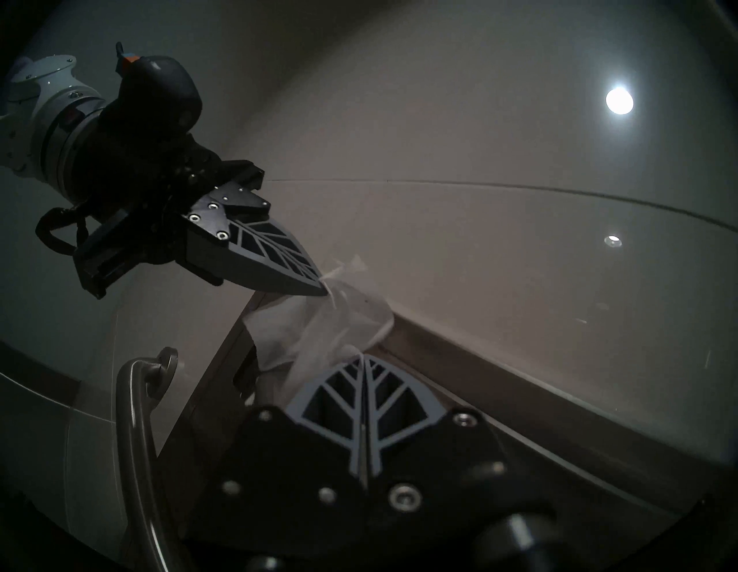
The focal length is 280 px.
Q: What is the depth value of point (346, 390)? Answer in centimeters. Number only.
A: 9.2
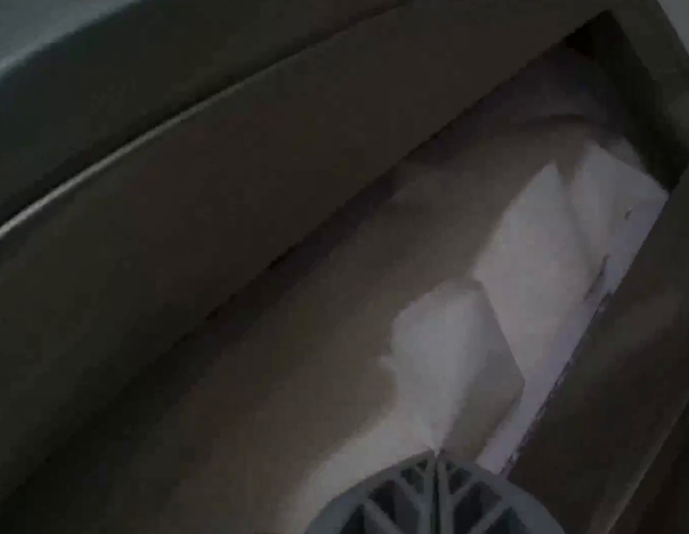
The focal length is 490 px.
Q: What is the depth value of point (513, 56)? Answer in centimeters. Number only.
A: 15.4
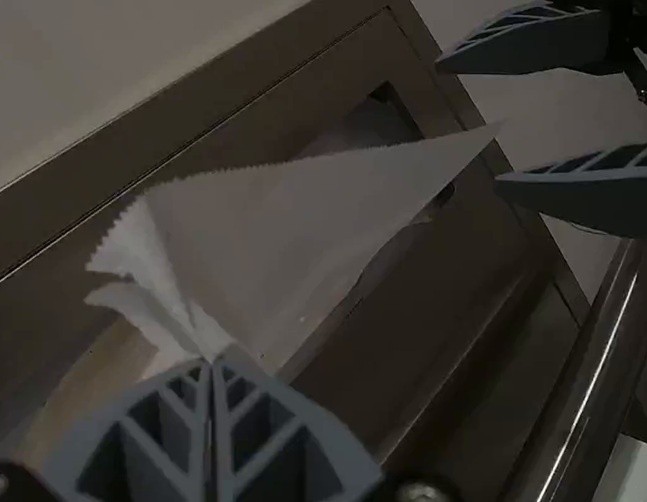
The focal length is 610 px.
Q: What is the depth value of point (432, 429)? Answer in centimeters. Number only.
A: 32.5
